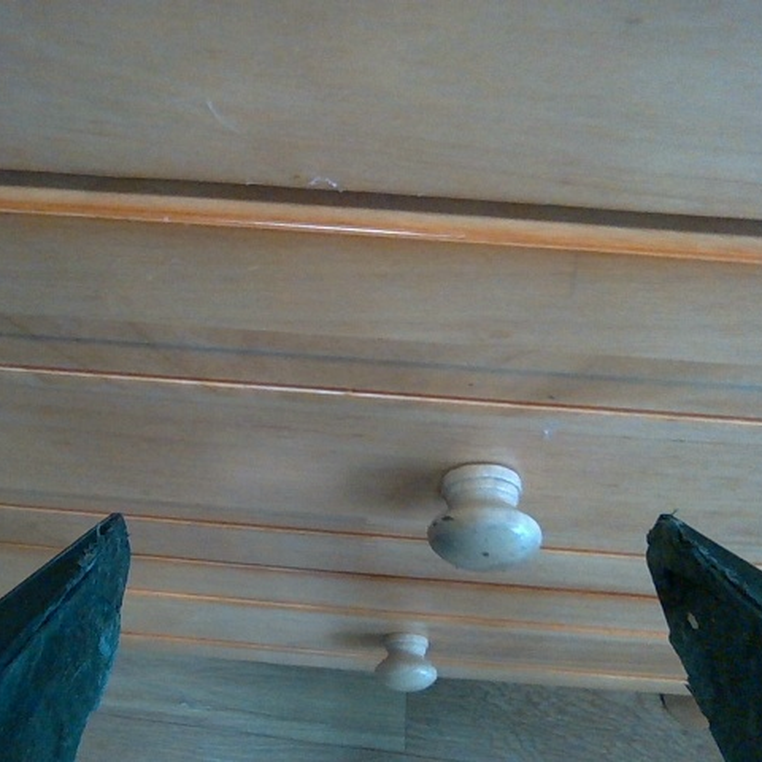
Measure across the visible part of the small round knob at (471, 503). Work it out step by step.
Actual span ~ 2.4 cm
Endpoints: (457, 466), (497, 569)
Span in pixels = sqrt((497 - 457)**2 + (569 - 466)**2) = 110 px
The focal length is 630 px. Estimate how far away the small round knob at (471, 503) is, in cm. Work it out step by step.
Depth = focal length * actual span / span in pixels = 630 * 2.4 / 110 = 13.7 cm
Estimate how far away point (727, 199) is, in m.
0.084
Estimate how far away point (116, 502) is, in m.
0.179
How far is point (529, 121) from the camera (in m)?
0.078
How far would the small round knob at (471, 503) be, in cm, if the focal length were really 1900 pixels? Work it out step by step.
Depth = focal length * actual span / span in pixels = 1900 * 2.4 / 110 = 41.5 cm
